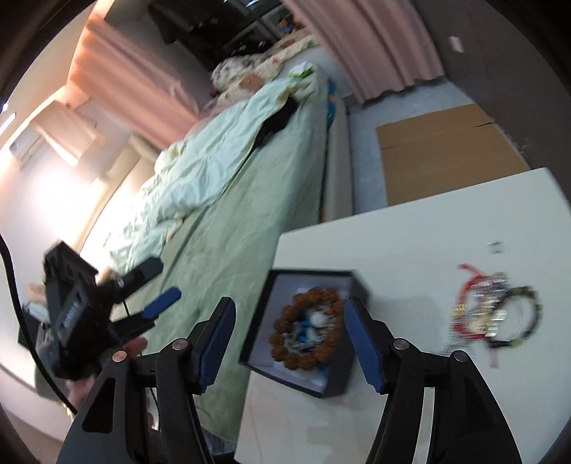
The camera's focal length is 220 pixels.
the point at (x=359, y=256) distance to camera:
25.6 centimeters.
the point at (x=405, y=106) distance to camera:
101.2 centimeters.
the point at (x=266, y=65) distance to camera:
120.4 centimeters.
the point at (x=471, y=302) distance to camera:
14.7 centimeters.
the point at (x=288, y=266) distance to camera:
31.7 centimeters.
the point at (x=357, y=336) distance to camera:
9.1 centimeters.
